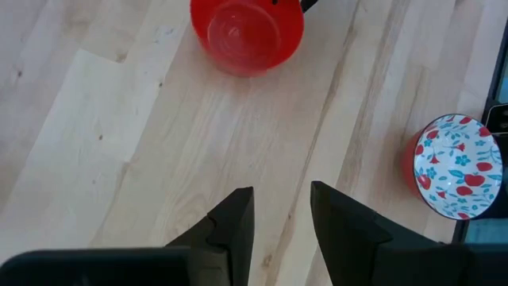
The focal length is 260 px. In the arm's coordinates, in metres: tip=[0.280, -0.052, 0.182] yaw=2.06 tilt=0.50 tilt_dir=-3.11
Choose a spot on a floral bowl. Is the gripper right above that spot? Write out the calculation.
Floral bowl: pixel (452, 154)
Going straight down, the gripper lands at: (227, 177)
Gap right in the picture ≈ 0.287 m
Gap up in the picture ≈ 0.027 m
Picture right, in the arm's axes = (cos(yaw), sin(yaw)) = (cos(2.06), sin(2.06)) = (-0.470, 0.883)
Picture up, in the arm's axes = (-sin(yaw), cos(yaw)) = (-0.883, -0.470)
Move = gap right × picture right + gap up × picture up = 0.287 × (-0.470, 0.883) + 0.027 × (-0.883, -0.470) = (-0.159, 0.241) m
New position = tip + move = (0.280, -0.052) + (-0.159, 0.241) = (0.121, 0.189) m
Distance to move = √((-0.159)² + 0.241²) = 0.289 m
Lined up (within 0.02 m)? 0.289 ≥ 0.02, so no
